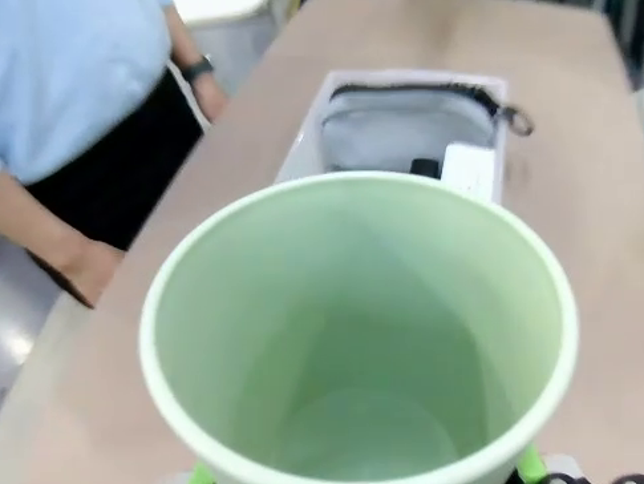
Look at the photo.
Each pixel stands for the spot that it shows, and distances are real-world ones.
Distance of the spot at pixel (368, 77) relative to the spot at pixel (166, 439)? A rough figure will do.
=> ~46 centimeters
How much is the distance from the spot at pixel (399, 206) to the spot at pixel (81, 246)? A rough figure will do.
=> ~58 centimeters
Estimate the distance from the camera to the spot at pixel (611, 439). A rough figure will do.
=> ~32 centimeters
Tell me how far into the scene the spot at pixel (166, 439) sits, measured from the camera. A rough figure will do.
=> ~38 centimeters
